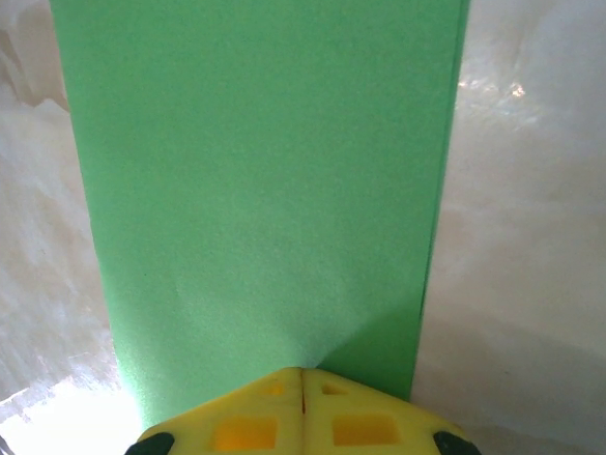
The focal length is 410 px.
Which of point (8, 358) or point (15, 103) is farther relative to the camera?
point (8, 358)

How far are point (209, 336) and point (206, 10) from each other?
7.7 centimetres

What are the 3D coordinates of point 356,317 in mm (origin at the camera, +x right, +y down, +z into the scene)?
(10, 18, 79)

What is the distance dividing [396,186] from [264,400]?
1.77 inches

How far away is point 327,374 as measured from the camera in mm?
85

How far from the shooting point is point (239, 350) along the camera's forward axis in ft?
0.337

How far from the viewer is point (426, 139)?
0.202 ft

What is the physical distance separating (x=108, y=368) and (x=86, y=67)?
10.7 centimetres

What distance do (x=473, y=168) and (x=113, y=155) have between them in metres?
0.090

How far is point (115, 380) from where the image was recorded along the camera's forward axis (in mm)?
151

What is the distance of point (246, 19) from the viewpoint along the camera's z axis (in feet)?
0.238

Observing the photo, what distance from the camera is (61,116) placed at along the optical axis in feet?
0.381

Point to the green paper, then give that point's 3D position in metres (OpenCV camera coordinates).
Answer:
(259, 179), at (-0.009, -0.010, 0.082)

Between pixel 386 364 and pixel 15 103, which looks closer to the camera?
pixel 386 364

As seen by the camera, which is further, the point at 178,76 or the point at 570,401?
the point at 178,76

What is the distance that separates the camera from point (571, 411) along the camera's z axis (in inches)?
2.42

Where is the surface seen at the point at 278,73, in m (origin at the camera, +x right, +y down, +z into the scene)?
(-0.004, -0.027, 0.072)

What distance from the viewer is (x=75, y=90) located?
10.9 cm
